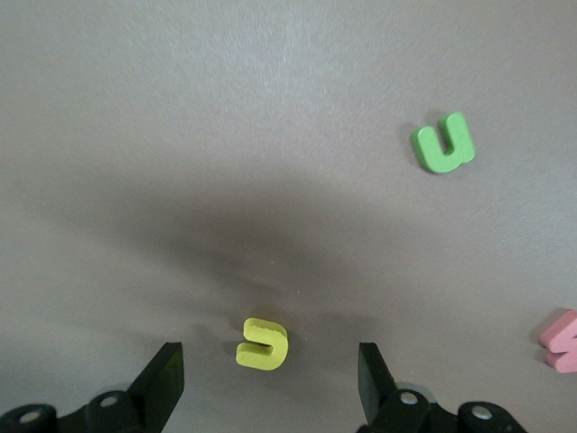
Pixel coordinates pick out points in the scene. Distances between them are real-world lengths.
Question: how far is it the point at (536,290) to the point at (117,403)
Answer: They're about 20.4 cm apart.

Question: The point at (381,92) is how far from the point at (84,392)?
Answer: Best guess: 20.9 cm.

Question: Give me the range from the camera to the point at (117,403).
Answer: 10.7 cm from the camera.

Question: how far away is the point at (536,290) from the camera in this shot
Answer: 19.1 cm or so.

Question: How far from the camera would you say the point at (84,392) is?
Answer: That's 18.5 cm.

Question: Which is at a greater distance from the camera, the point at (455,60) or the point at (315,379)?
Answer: The point at (315,379) is the farther one.

